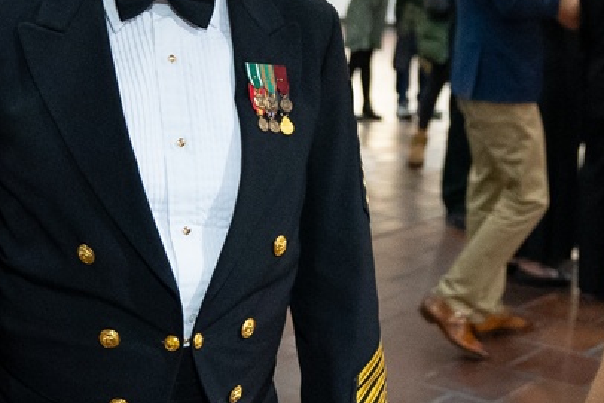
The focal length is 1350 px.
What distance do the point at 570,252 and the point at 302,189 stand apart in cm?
446

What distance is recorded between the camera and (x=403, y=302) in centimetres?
563

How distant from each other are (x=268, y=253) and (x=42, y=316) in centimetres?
29

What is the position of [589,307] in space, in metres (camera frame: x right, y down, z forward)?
(1.21, 0.45, 5.59)

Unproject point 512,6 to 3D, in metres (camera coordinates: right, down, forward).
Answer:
(0.76, -0.70, 4.80)

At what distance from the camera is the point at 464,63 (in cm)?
490

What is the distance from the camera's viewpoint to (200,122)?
1757mm

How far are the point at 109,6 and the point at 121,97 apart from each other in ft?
0.45

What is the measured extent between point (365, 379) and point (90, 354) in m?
0.44

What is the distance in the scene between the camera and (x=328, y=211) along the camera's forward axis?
1898 millimetres

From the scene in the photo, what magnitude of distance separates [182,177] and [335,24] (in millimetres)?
360

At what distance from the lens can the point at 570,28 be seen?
5.61 metres

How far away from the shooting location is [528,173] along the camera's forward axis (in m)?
4.79

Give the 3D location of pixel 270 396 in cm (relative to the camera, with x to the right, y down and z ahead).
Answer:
(-4, 27, 192)

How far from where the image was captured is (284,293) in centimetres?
185

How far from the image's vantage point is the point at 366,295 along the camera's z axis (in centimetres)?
193

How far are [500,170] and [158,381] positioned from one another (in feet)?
10.9

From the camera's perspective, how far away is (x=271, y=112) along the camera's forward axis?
1788mm
